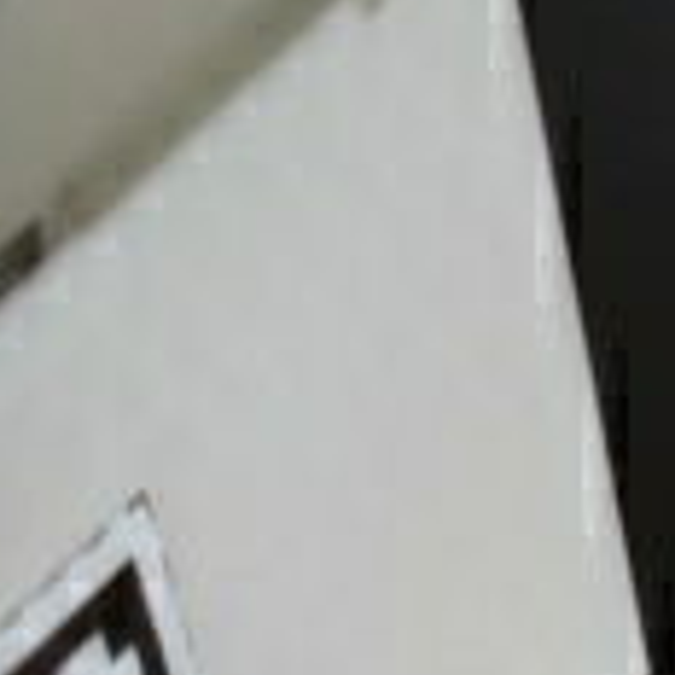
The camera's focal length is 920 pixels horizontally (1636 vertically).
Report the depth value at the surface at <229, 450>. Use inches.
3.7 in
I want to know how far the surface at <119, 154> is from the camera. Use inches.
4.3 in
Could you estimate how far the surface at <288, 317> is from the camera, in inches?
3.7 in
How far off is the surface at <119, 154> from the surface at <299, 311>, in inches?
1.1 in
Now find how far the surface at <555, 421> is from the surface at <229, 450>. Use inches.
1.5 in
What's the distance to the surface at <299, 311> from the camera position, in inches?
3.7 in
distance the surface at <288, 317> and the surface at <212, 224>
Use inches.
0.4 in
